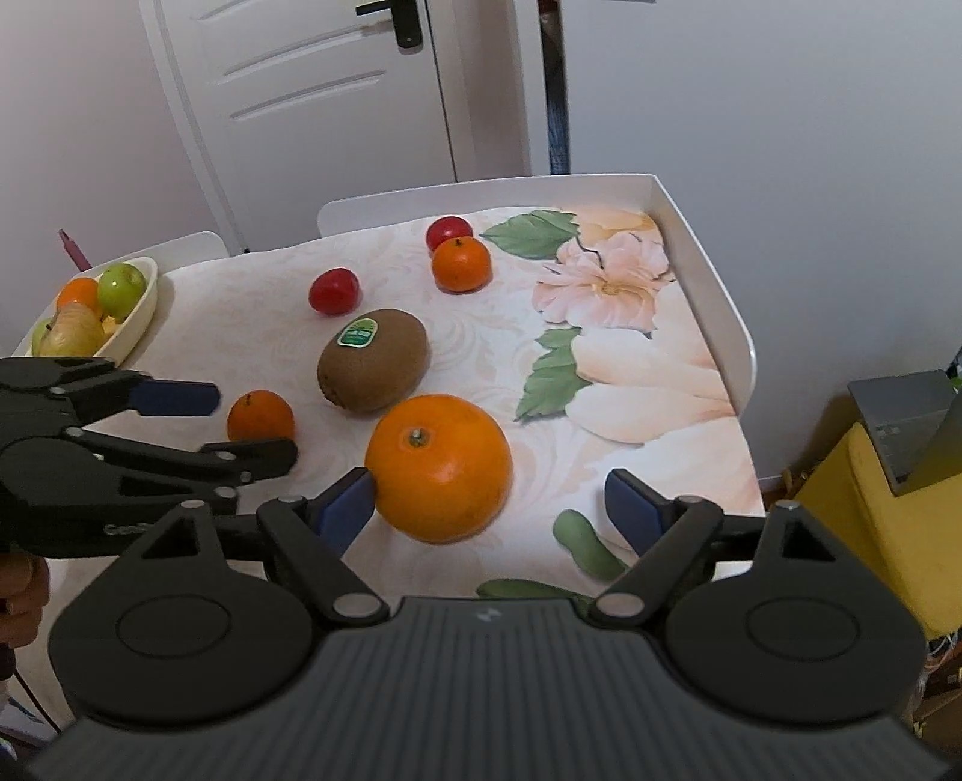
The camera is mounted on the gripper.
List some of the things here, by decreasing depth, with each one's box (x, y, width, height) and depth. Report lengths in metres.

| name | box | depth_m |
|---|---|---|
| white door | [142, 0, 312, 251] | 1.009 |
| green apple | [97, 263, 50, 60] | 0.305 |
| red cherry tomato | [426, 216, 48, 38] | 0.302 |
| red cherry tomato | [308, 268, 52, 48] | 0.276 |
| large orange fruit | [432, 236, 60, 57] | 0.273 |
| white fruit bowl | [14, 257, 144, 109] | 0.270 |
| brown kiwi | [317, 309, 112, 104] | 0.208 |
| large orange fruit | [227, 390, 68, 52] | 0.198 |
| large orange fruit | [365, 395, 148, 148] | 0.152 |

